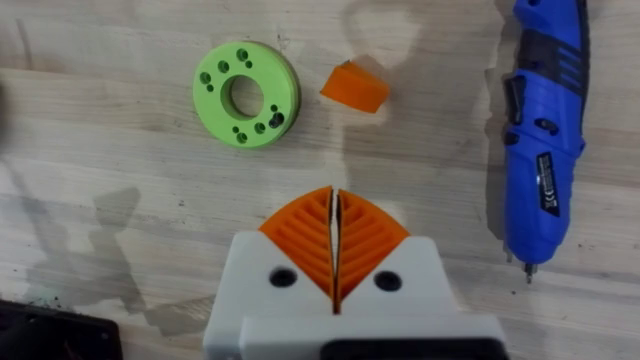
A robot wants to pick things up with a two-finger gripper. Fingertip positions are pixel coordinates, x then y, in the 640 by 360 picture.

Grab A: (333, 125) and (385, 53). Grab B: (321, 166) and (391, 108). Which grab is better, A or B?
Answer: A

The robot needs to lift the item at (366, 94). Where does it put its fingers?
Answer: [[342, 116], [375, 64]]

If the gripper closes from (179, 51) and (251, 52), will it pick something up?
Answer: No

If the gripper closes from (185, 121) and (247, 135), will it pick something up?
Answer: No

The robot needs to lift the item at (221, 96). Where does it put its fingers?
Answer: [[221, 31], [248, 93]]

